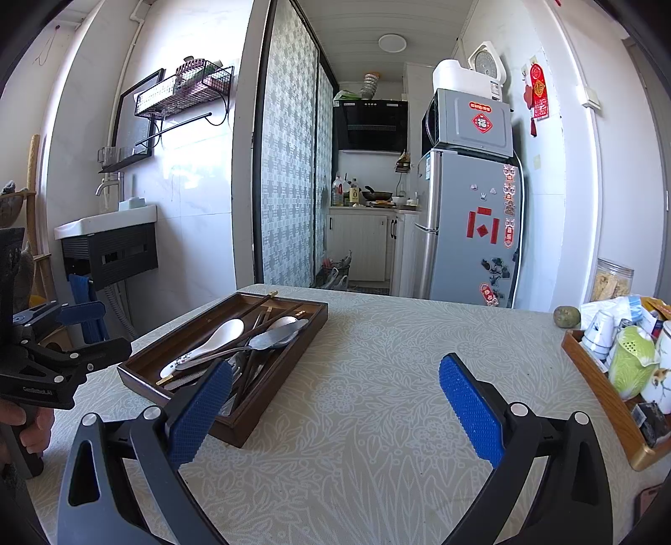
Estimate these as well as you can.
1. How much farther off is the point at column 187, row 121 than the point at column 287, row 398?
34.9 cm
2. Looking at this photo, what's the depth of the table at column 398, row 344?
34.8 cm
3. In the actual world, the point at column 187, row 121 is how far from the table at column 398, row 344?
84.4 cm
